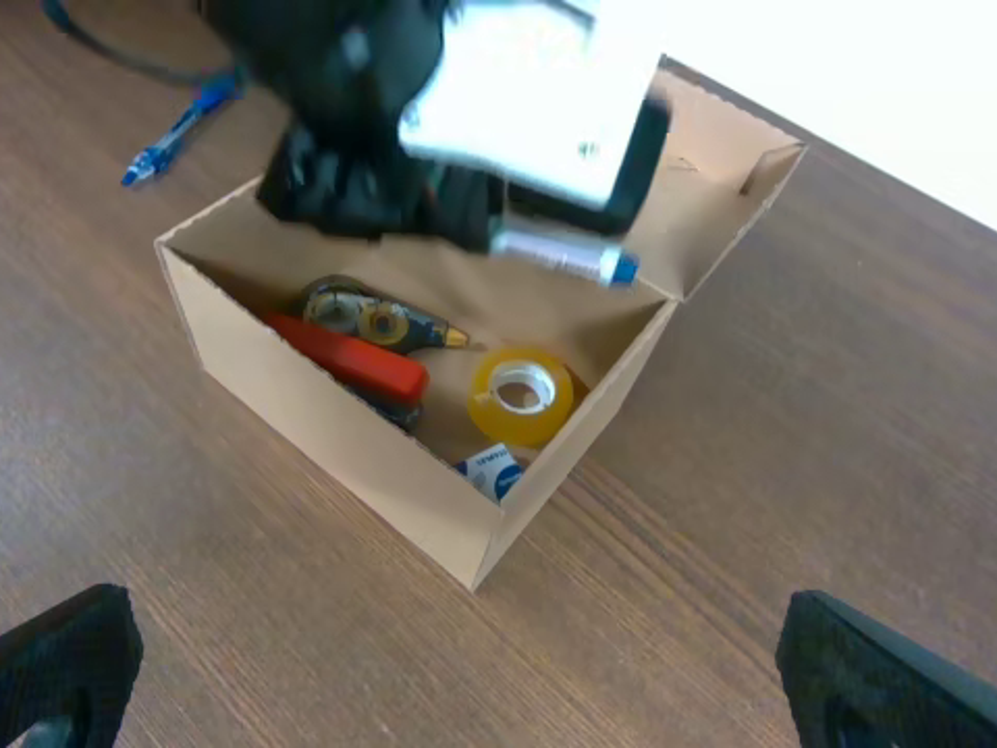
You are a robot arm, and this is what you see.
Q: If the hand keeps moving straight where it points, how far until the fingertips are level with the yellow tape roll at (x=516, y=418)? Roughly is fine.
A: 0.24 m
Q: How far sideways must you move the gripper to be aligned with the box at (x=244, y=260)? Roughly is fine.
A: 0.11 m left
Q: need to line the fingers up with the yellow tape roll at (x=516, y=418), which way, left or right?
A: right
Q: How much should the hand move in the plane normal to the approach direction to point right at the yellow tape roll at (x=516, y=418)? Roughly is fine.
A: 0.03 m right and 0.10 m down
